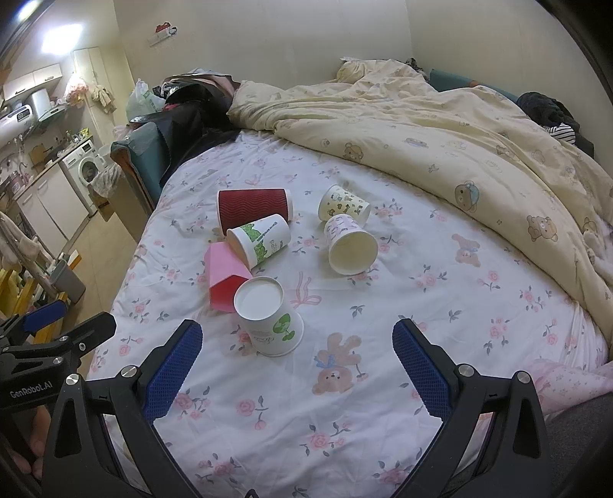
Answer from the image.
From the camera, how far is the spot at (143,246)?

approximately 42.0 cm

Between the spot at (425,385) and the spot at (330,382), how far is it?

approximately 17.6 cm

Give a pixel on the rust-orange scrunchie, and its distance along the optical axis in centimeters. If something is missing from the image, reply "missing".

missing

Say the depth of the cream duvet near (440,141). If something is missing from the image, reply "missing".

approximately 44.1 cm

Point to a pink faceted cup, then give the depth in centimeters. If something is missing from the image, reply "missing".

(224,277), 27.8 cm

